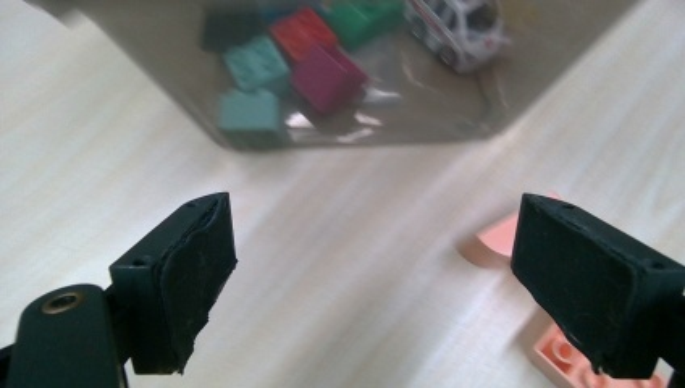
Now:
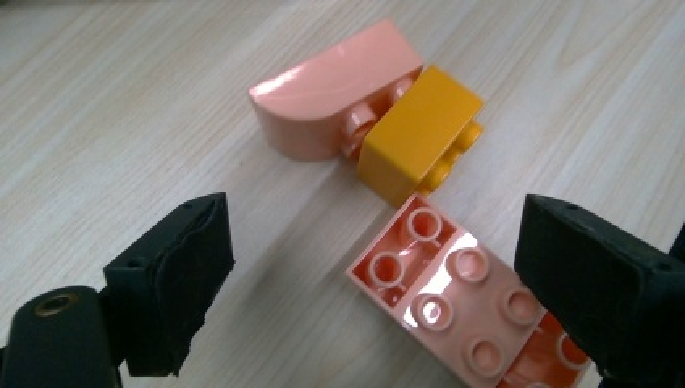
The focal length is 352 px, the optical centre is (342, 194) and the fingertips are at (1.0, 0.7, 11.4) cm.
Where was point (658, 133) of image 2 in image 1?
out of view
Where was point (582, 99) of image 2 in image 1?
[674, 235]
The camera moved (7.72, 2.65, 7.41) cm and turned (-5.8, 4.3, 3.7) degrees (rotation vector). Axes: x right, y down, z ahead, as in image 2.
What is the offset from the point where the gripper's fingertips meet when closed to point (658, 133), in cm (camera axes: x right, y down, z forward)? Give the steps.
Same point in image 1: out of view, so can't triangulate
Depth ≈ 13.2 cm
Right of the camera ≈ 12.0 cm
Down from the camera ≈ -2.3 cm
From the fingertips = (right, down, depth) − fingertips = (12.0, -2.3, 13.2) − (1.0, 0.7, 11.4) = (11.0, -3.0, 1.8) cm
Between the fingers? no
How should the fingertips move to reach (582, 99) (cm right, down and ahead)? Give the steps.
Same point in image 1: (674, 235)
Lens distortion: small
With the camera's turn undone = (674, 235) rotated by (5.8, -4.3, -3.7) degrees = (627, 179)
Disparity in y = 179 − 99 = 80 px
Pixels from centre = 179 − 194 = -15 px
Depth = (focal length × move down − pixels from centre × move ahead) / disparity = (352 × 2.65 − (-15) × 7.41) / 80 = (932.8 − (-111.15)) / 80 = 1043.95 / 80 = 13.0 cm
Right of the camera ≈ 9.0 cm
Down from the camera ≈ -3.6 cm
From the fingertips = (right, down, depth) − fingertips = (9.0, -3.6, 13.0) − (1.0, 0.7, 11.4) = (8.0, -4.3, 1.6) cm
Between the fingers? no
